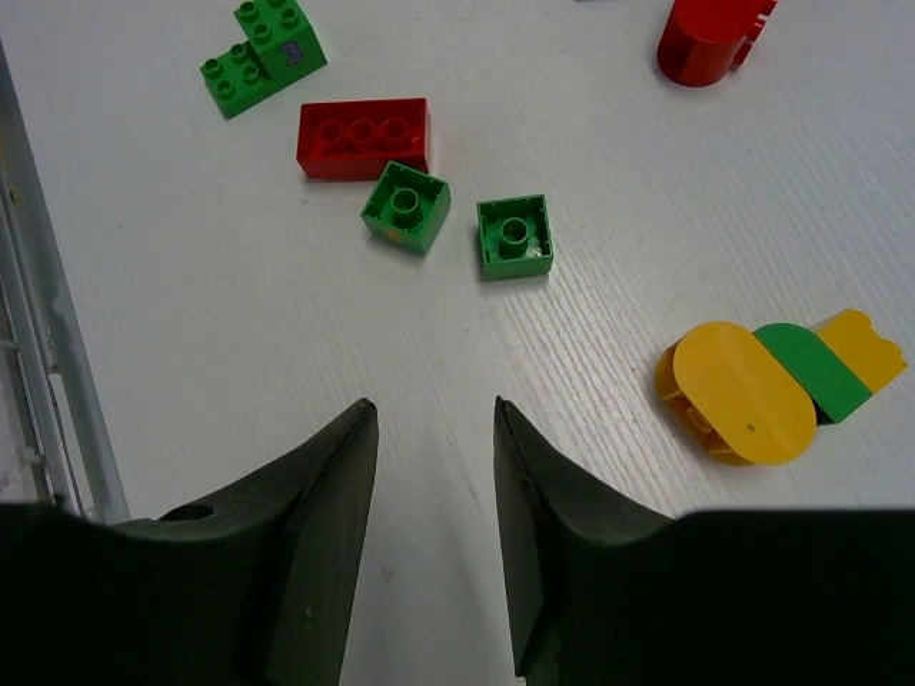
To push the red brick @ x=363, y=139 away from the gripper, which side of it should your hand go on, right or left, as seen from the camera?
Answer:
right
Would the red brick @ x=363, y=139 have a bigger row number than the yellow oval brick @ x=738, y=393 in an image array where row 0 is the top?
Answer:
no
Scanning the image left to right, which of the yellow oval brick @ x=738, y=393 or the red brick @ x=363, y=139 would the arm reach last?
Answer:
the yellow oval brick
Is the statement 'the yellow oval brick @ x=738, y=393 is to the right of the gripper, as the camera sees it' false or true?
Answer:
true
